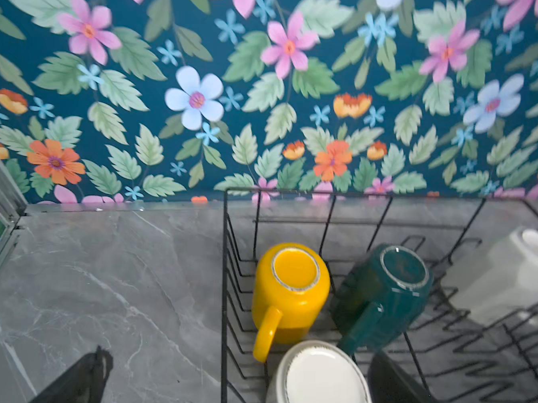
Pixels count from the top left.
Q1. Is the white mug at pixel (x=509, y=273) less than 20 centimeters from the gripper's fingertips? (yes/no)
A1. No

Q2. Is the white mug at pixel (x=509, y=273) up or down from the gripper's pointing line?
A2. In the gripper's own frame, pointing straight at the white mug at pixel (x=509, y=273) requires the gripper to move down.

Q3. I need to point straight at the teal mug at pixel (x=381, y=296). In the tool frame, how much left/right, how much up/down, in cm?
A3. The in-plane displacement from the gripper axis to the teal mug at pixel (x=381, y=296) amounts to 15 centimeters to the right and 10 centimeters down.

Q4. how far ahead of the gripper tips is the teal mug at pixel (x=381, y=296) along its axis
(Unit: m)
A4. 0.15 meters ahead.

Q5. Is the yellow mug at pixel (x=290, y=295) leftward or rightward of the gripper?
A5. The answer is right.

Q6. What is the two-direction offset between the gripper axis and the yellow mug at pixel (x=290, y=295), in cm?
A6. Go 6 centimeters to the right and 10 centimeters down.

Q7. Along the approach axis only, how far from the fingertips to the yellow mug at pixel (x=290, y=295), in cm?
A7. I'd say 15 centimeters.

